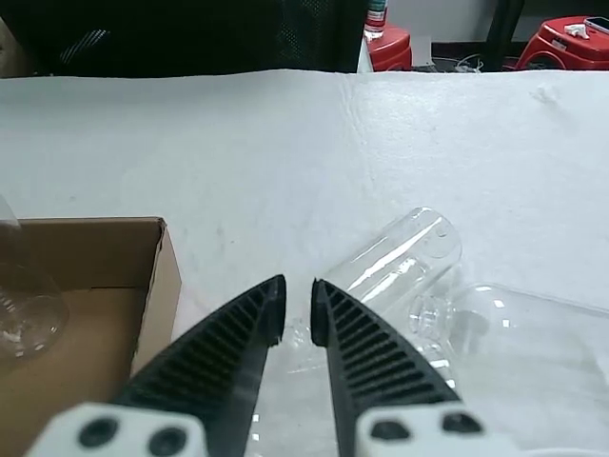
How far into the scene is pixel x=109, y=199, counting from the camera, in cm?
29.2 cm

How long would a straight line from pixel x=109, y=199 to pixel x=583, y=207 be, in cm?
32.6 cm

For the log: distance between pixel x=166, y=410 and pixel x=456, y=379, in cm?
17.1 cm

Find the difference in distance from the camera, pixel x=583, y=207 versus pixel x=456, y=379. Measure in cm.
8.4 cm

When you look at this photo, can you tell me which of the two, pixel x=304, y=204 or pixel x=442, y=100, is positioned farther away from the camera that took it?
pixel x=442, y=100

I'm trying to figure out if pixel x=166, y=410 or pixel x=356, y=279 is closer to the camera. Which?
pixel x=166, y=410

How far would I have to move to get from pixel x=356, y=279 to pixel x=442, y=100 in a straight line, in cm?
22.3 cm

